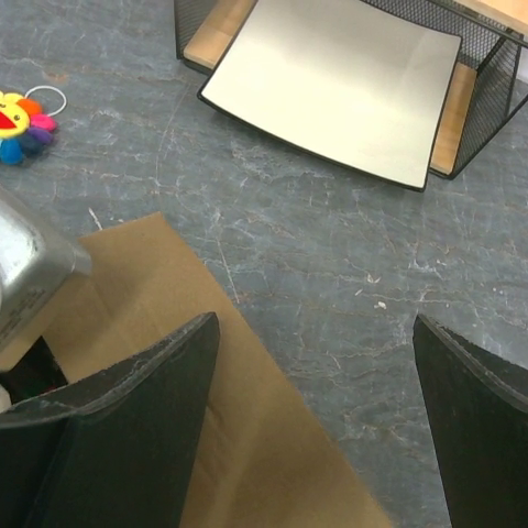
Q1. To bring the rainbow plush flower @ (9, 125) and the gripper together by moving only the gripper, which way should it go in the camera view: left or right? Format: JSON
A1. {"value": "left"}

Q2. Which side border of the image, left or right, has less space between it and the rainbow plush flower @ (9, 125)? Format: JSON
A2. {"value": "left"}

